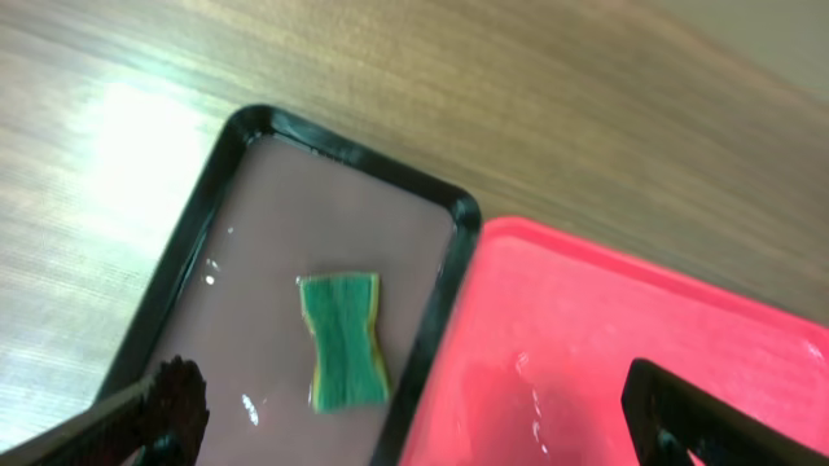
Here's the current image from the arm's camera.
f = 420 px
How far must the arm move sideways so the gripper is aligned with the green sponge?
A) 4.8 centimeters to the right B) 4.8 centimeters to the left

B) 4.8 centimeters to the left

How far forward until the jaws are level with the green sponge?
A) 3.9 centimeters B) 7.8 centimeters C) 15.4 centimeters

C) 15.4 centimeters

The small black-rimmed maroon tray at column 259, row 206 is on the left or the right of the end effector?
A) right B) left

B) left

What's the remaining forward stroke to the small black-rimmed maroon tray?
A) 21.3 centimeters B) 45.8 centimeters

A) 21.3 centimeters

